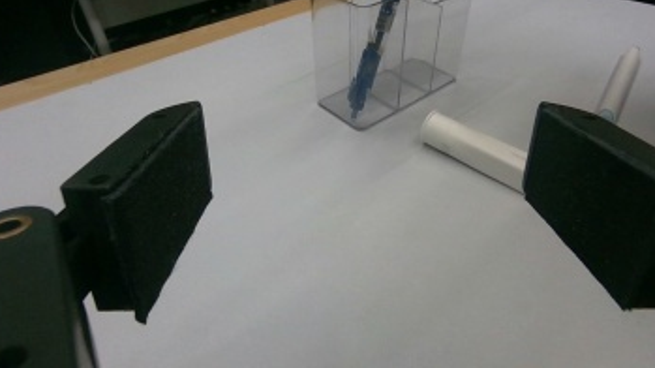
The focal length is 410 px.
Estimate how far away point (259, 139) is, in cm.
32.4
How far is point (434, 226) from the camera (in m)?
0.252
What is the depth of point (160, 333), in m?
0.203
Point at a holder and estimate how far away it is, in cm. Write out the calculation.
Pixel: (421, 47)
Endpoints: (315, 62), (466, 22)
Size in the image = sqrt((466 - 315)**2 + (62 - 22)**2) = 156 px
True size ~ 13.4 cm
Distance = focal length * true size / size in the image = 410 * 13.4 / 156 = 35.2 cm
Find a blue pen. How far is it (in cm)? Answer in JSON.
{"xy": [370, 55], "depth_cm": 29.2}
